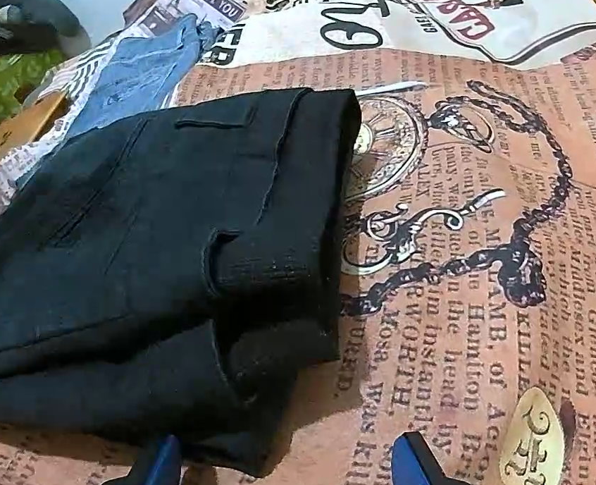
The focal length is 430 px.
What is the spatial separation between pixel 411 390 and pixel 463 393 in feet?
0.06

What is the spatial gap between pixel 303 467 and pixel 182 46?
0.57 meters

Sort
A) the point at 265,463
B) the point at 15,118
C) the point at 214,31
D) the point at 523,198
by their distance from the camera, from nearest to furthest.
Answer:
the point at 265,463, the point at 523,198, the point at 214,31, the point at 15,118

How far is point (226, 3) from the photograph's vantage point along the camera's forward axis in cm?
61.0

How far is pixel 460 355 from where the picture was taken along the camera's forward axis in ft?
0.47

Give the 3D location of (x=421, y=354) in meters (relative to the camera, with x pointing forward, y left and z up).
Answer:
(0.147, -0.044, -0.038)

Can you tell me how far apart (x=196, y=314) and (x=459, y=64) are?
316mm

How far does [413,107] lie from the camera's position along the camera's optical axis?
0.28m

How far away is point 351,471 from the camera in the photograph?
116mm

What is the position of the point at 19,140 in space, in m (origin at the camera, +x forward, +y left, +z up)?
(0.740, 0.551, 0.237)

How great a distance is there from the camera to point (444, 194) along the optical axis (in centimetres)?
21.3

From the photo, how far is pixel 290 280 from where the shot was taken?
12.2 cm

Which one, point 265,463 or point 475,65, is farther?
point 475,65

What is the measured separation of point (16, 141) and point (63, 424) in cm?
84.3

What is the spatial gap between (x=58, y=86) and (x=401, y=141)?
1.04 meters

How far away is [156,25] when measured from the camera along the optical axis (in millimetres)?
681

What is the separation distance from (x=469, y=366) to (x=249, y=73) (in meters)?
0.33

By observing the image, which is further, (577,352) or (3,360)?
(577,352)

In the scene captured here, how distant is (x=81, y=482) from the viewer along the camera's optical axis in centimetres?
11.5

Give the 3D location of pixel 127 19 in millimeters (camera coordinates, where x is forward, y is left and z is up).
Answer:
(770, 336, 480)

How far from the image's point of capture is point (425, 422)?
12.7 cm

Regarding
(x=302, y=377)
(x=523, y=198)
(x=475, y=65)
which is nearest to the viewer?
(x=302, y=377)

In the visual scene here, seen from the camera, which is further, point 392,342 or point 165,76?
point 165,76
